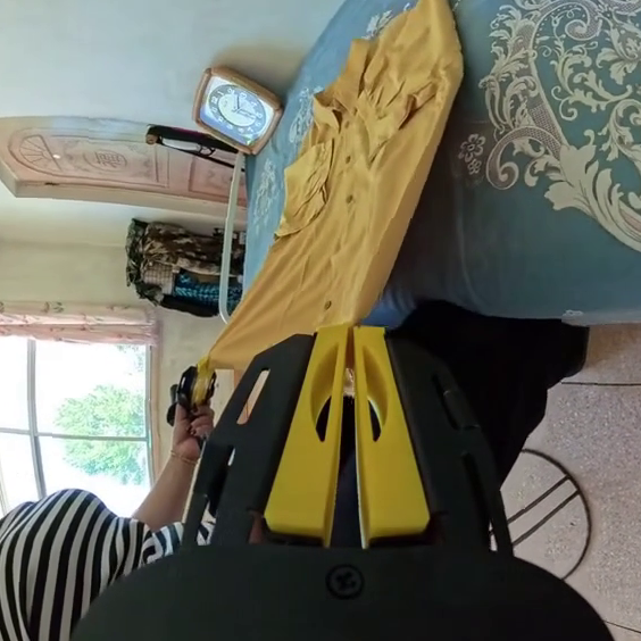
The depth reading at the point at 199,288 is 3.07 m.
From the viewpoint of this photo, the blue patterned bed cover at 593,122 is 0.21 m away.
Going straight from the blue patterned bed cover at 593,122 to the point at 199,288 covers 3.22 m.
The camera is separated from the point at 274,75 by 1.18 m.
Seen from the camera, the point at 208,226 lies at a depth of 2.93 m.
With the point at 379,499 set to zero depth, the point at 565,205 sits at 0.18 m.
